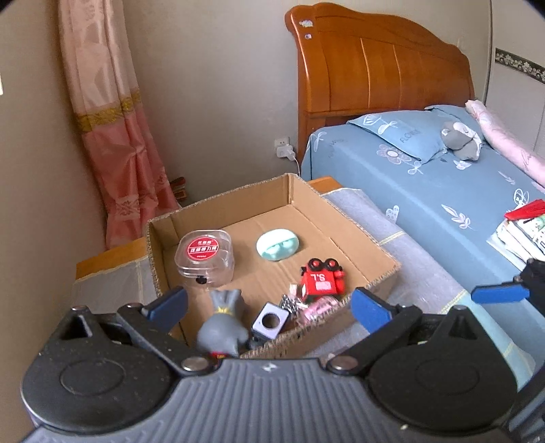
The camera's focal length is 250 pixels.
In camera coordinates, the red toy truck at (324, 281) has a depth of 284 millimetres.
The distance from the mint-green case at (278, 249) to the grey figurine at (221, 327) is 142 millimetres.
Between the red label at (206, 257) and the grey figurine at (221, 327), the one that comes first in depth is the grey figurine.
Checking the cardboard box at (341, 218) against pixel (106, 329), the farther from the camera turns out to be the cardboard box at (341, 218).
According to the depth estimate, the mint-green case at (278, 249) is 343 millimetres from the camera.
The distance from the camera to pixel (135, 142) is 688 millimetres.
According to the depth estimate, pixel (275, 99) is 1106 millimetres from the camera.
